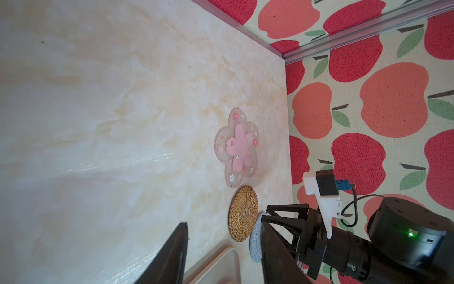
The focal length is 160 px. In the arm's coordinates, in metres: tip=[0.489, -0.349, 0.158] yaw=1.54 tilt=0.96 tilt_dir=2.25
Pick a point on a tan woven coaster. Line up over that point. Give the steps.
Tan woven coaster: pixel (243, 211)
Spot straight below the gripper: (134, 193)
Gap right in the image ≈ 0.223 m
Gap up in the image ≈ -0.072 m
Image right, in the arm's axes = (cos(yaw), sin(yaw)) = (cos(1.54), sin(1.54)) = (0.031, 1.000)
Image up, in the arm's axes = (-sin(yaw), cos(yaw)) = (-1.000, 0.031)
Move = gap right * image right + gap up * image up = 0.223 * (0.031, 1.000) + (-0.072) * (-1.000, 0.031) = (0.079, 0.221) m
Target = tip + move = (0.489, -0.349) + (0.079, 0.221) = (0.568, -0.128) m
Distance to move = sqrt(0.079^2 + 0.221^2) = 0.235 m
Lined up to begin with (within 0.02 m)? 0.235 >= 0.02, so no
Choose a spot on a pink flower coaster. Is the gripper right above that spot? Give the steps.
Pink flower coaster: pixel (237, 137)
Spot straight below the gripper: (134, 193)
Gap right in the image ≈ 0.200 m
Gap up in the image ≈ 0.077 m
Image right, in the arm's axes = (cos(yaw), sin(yaw)) = (cos(1.54), sin(1.54)) = (0.031, 1.000)
Image up, in the arm's axes = (-sin(yaw), cos(yaw)) = (-1.000, 0.031)
Move = gap right * image right + gap up * image up = 0.200 * (0.031, 1.000) + 0.077 * (-1.000, 0.031) = (-0.071, 0.202) m
Target = tip + move = (0.489, -0.349) + (-0.071, 0.202) = (0.418, -0.147) m
Distance to move = sqrt((-0.071)^2 + 0.202^2) = 0.214 m
Lined up (within 0.02 m)? 0.214 >= 0.02, so no
